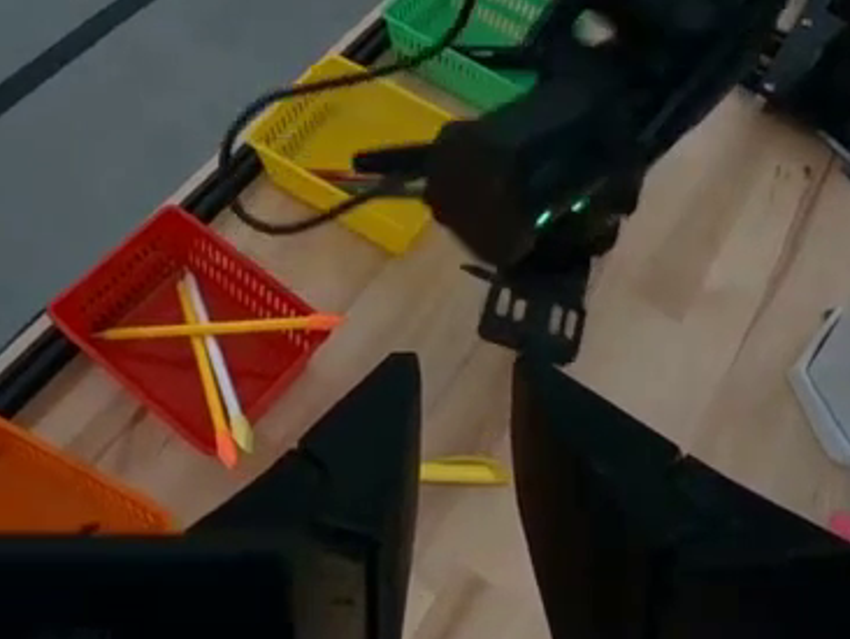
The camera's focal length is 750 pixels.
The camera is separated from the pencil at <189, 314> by 51.9 cm.
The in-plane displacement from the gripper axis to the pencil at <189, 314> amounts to 16.3 cm to the left and 15.3 cm down.
